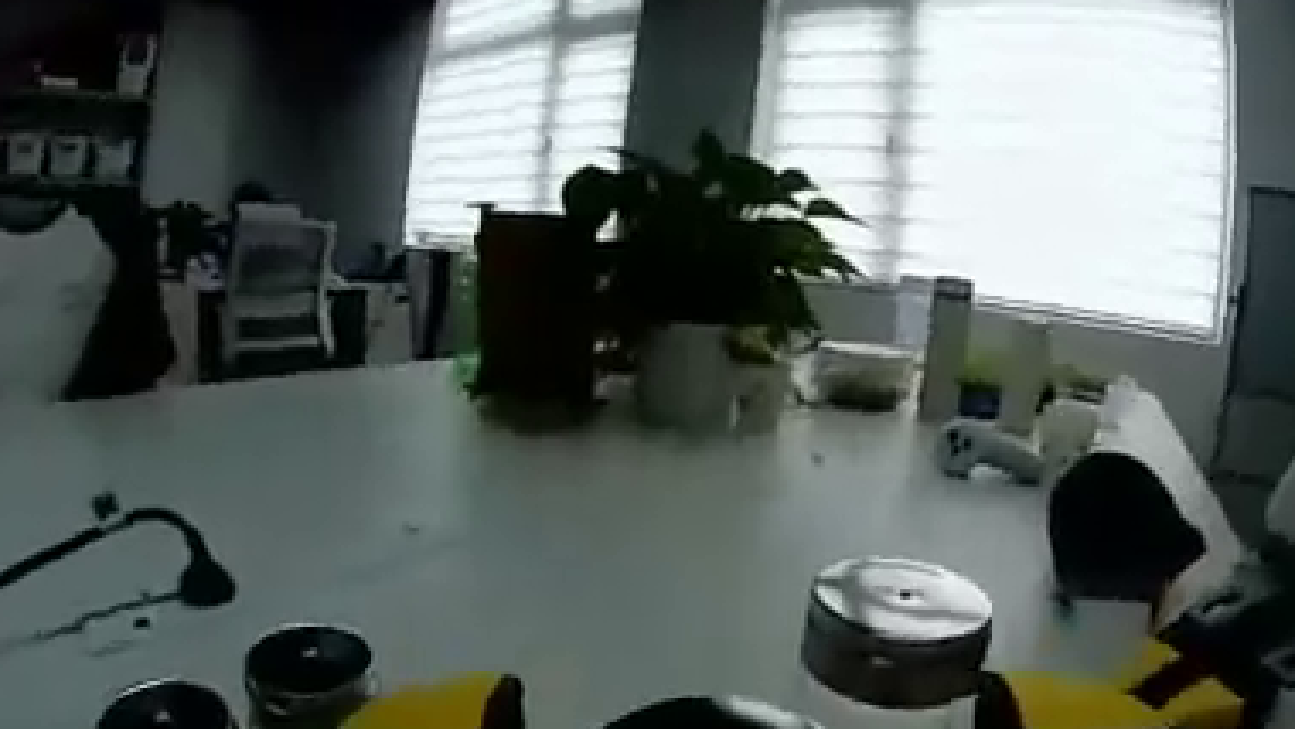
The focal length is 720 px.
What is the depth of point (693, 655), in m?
0.372
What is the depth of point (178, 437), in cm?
56.5
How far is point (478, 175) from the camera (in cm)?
361.6
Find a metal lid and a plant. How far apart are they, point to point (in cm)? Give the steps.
Metal lid: pixel (894, 635), depth: about 17.7 cm
Plant: pixel (713, 243), depth: about 87.0 cm
Gap in the image plane: about 23.2 cm
Depth gap = 87.0 - 17.7 = 69.3 cm
Straight-line distance = sqrt(gap in the image plane^2 + depth gap^2) = sqrt(23.2^2 + 69.3^2) = 73.1 cm
